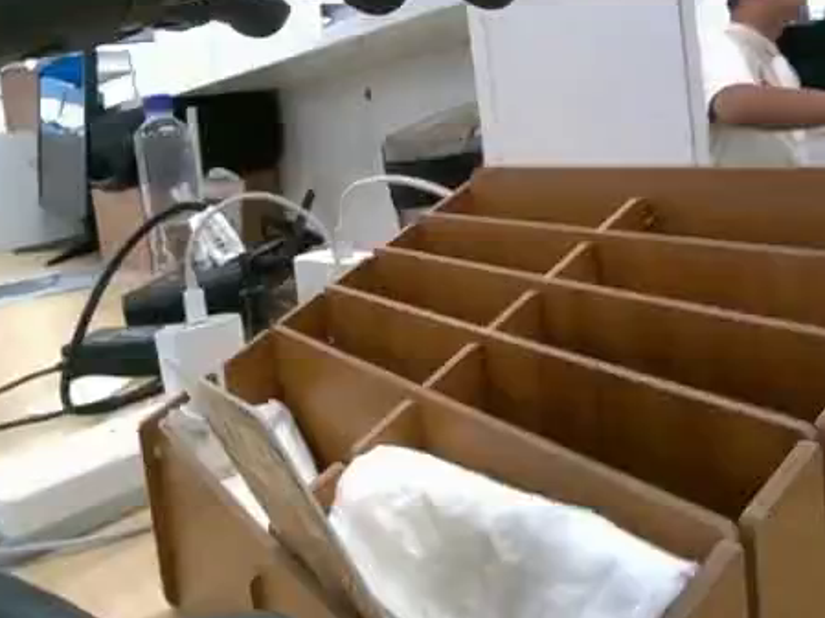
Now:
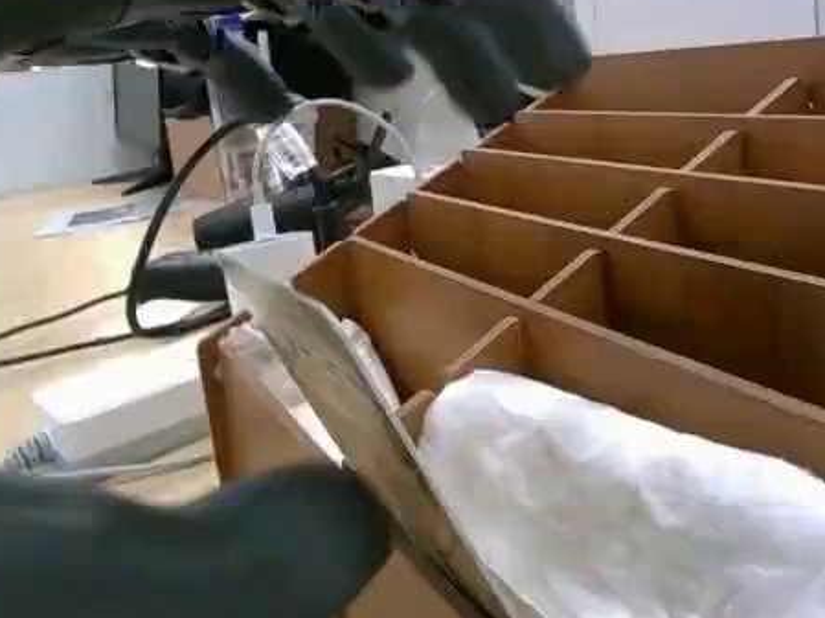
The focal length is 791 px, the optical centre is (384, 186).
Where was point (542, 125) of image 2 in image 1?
[440, 228]
